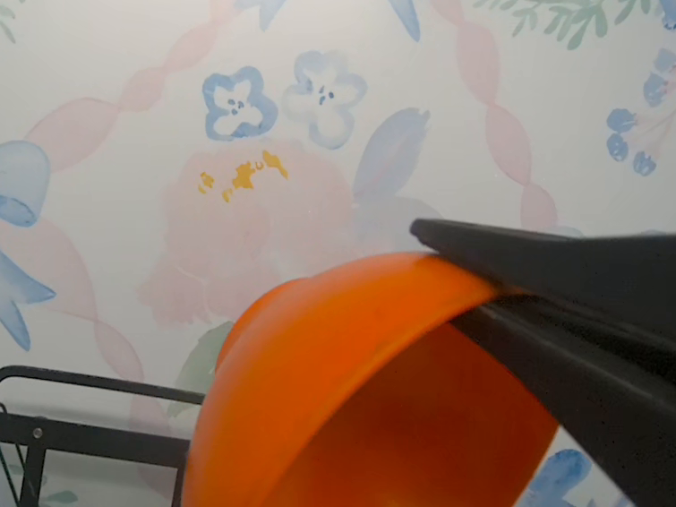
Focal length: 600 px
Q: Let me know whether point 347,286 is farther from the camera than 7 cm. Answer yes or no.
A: Yes.
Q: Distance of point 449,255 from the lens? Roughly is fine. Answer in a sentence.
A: It's about 13 cm away.
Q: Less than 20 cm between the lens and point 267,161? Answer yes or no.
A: No.
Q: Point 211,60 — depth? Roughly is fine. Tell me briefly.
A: About 46 cm from the camera.
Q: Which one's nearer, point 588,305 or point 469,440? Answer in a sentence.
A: The closer one is point 588,305.
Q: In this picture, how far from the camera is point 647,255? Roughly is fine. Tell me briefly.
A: Around 10 cm.
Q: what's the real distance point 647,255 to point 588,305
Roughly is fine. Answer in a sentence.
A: The distance is about 1 cm.
